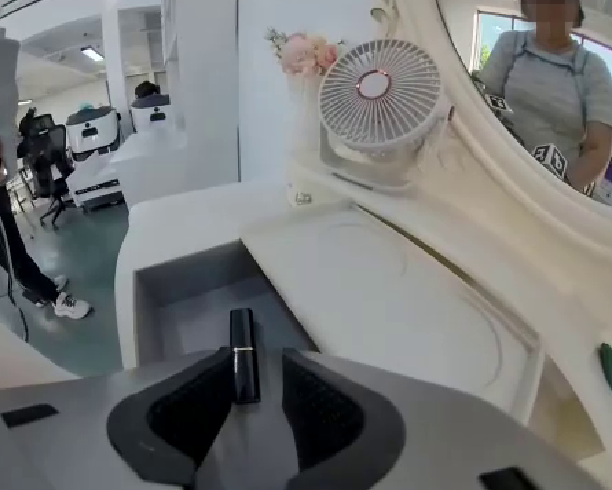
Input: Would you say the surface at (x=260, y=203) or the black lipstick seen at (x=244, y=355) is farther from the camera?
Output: surface at (x=260, y=203)
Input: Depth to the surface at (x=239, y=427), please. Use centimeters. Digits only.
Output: 11.4
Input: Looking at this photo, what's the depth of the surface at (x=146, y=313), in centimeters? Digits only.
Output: 13.2
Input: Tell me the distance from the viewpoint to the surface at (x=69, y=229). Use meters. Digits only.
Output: 1.192
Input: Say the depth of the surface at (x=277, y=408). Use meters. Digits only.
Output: 0.130
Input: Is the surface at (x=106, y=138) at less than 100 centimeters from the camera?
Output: No
